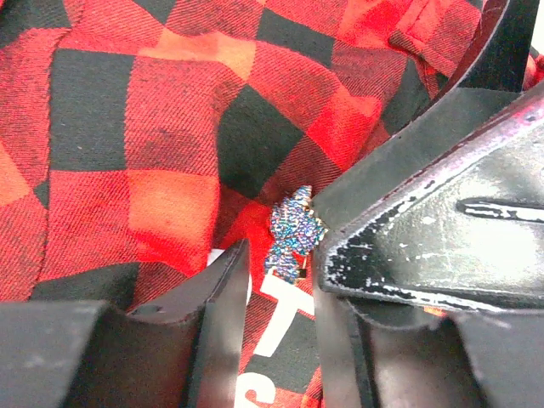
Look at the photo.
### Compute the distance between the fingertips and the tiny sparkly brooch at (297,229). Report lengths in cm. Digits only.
1.2

